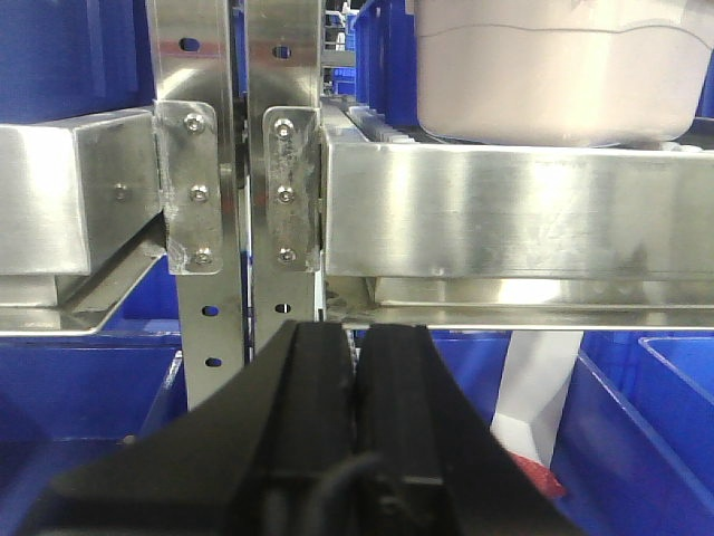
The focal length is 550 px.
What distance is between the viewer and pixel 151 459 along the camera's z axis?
64mm

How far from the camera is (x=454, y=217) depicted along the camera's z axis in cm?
27.2

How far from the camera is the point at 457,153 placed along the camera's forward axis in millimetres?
263

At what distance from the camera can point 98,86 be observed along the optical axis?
1.730 feet

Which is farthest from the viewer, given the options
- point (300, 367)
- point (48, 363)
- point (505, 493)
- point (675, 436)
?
point (48, 363)

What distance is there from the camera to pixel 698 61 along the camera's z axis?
1.709 feet

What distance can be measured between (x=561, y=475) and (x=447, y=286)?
74.2 centimetres

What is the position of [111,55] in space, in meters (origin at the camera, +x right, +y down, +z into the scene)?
(-0.228, -0.183, 0.547)

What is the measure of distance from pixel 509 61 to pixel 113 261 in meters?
0.34

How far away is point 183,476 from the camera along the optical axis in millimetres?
61

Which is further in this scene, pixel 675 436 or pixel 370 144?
pixel 675 436

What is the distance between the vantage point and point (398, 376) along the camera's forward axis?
0.09 meters

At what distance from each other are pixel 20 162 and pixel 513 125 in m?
0.36

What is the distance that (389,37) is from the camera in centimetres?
68.3

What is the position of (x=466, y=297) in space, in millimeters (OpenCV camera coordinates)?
(70, 32, 309)

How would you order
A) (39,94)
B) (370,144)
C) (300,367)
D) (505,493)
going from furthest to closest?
(39,94)
(370,144)
(300,367)
(505,493)

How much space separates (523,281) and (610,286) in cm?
5.0

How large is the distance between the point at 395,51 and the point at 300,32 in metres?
0.37

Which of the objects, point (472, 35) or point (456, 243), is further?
point (472, 35)

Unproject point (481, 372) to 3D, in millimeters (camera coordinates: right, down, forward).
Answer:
(232, 219, 913)

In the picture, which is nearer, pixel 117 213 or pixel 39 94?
pixel 117 213

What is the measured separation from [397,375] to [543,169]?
205mm

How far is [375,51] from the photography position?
771mm
